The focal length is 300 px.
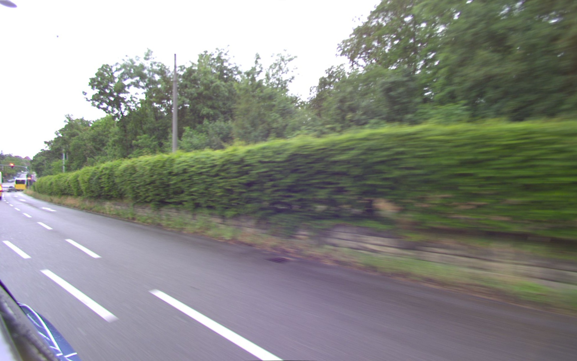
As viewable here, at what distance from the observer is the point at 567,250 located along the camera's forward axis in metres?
4.13

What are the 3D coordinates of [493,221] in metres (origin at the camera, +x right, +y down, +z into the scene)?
(3.23, 0.63, 4.62)

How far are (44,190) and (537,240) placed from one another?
4467 centimetres

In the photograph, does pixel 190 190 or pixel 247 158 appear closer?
pixel 247 158

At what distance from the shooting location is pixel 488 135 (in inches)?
177

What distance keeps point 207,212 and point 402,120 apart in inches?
382

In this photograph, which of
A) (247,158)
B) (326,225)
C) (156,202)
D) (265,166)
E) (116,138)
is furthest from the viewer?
(116,138)

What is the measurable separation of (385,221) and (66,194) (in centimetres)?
2899

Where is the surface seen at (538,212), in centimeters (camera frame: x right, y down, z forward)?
(356, 44, 419)

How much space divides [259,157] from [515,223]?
522cm

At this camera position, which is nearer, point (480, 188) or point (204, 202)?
point (480, 188)

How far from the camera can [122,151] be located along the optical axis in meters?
36.7

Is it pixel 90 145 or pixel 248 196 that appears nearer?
pixel 248 196

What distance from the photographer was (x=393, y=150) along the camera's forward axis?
5.32m

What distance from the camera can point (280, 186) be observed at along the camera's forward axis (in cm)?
734

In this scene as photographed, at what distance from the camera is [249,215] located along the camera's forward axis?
8.48 meters

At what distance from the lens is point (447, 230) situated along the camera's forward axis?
529cm

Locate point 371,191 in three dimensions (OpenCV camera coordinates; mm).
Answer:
(1681, 228, 5760)

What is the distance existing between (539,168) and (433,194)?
4.68ft

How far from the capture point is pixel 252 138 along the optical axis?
1763 centimetres

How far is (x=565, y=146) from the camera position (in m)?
3.91

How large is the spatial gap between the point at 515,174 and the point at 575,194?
2.15ft

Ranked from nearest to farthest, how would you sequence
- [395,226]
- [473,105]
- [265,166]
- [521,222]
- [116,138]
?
[521,222] < [395,226] < [265,166] < [473,105] < [116,138]
